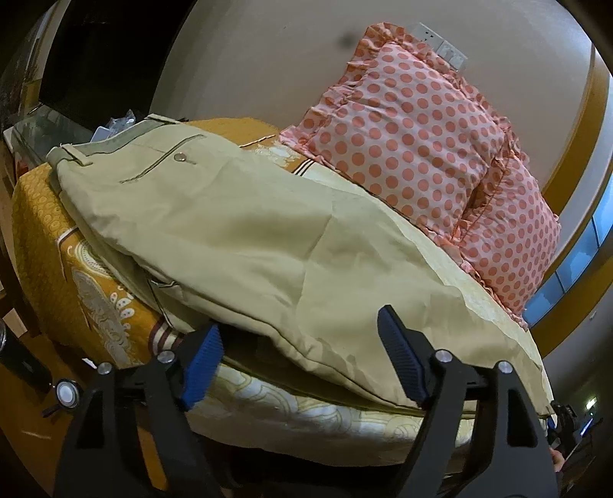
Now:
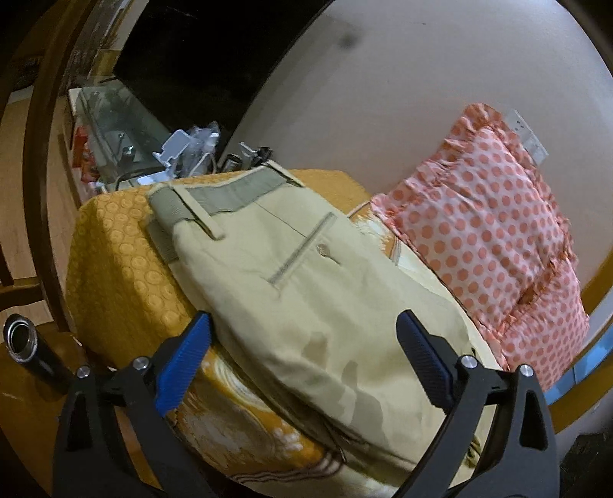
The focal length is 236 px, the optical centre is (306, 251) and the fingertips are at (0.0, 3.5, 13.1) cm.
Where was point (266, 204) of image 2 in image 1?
[139, 142]
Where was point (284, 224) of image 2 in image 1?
[150, 149]
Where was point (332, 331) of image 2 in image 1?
[170, 205]
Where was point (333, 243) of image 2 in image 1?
[192, 152]
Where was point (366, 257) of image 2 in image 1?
[230, 157]
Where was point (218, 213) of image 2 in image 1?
[94, 154]
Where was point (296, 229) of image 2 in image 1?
[159, 150]
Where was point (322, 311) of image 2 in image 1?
[163, 196]
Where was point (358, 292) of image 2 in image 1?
[210, 179]
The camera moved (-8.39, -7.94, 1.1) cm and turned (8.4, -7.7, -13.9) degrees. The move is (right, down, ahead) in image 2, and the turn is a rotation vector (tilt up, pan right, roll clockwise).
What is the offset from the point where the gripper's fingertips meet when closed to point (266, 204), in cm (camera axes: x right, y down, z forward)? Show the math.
Match in image 1: (139, 142)
Lens distortion: too large to triangulate
Estimated depth ≈ 20.8 cm
Right of the camera = (x − centre x) × depth / focal length = (266 − 306) × 20.8 / 236 = -3.5 cm
Down from the camera = (y − centre y) × depth / focal length = (204 − 251) × 20.8 / 236 = -4.1 cm
From the fingertips = (right, down, depth) − fingertips = (-3.5, -4.1, 20.8) − (0.0, 3.5, 13.1) = (-3.5, -7.6, 7.7) cm
Would closing now pinch that exact spot? no
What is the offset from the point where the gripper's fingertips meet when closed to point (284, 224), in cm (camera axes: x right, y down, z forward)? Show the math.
Match in image 1: (150, 149)
Lens distortion: too large to triangulate
Estimated depth ≈ 19.9 cm
Right of the camera = (x − centre x) × depth / focal length = (284 − 306) × 19.9 / 236 = -1.9 cm
Down from the camera = (y − centre y) × depth / focal length = (224 − 251) × 19.9 / 236 = -2.3 cm
From the fingertips = (right, down, depth) − fingertips = (-1.9, -2.3, 19.9) − (0.0, 3.5, 13.1) = (-1.9, -5.8, 6.8) cm
Would closing now pinch that exact spot? no
